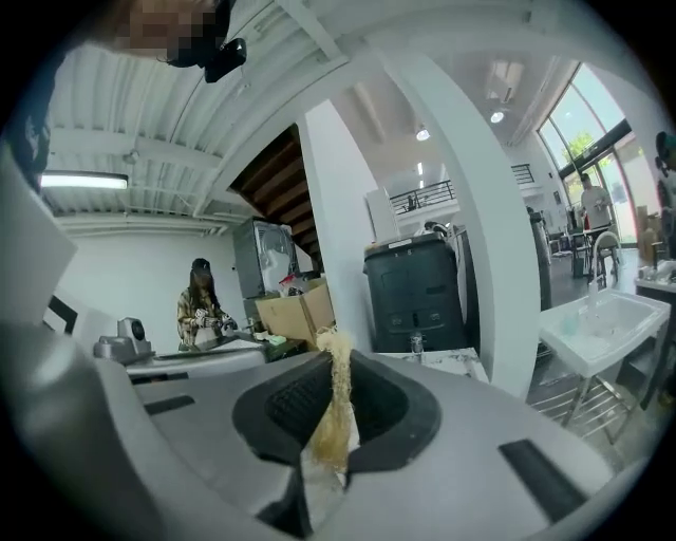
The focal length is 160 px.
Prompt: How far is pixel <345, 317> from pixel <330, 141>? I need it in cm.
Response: Somewhere around 174.5 cm.

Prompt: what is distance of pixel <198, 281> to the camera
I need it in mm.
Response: Somewhere near 1272 mm.

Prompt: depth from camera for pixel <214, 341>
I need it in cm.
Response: I'd say 115.4 cm.

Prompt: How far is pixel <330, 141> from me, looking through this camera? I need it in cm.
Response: It's about 142.4 cm away.

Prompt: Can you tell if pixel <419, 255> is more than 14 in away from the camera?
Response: Yes

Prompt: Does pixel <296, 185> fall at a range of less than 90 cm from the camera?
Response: No

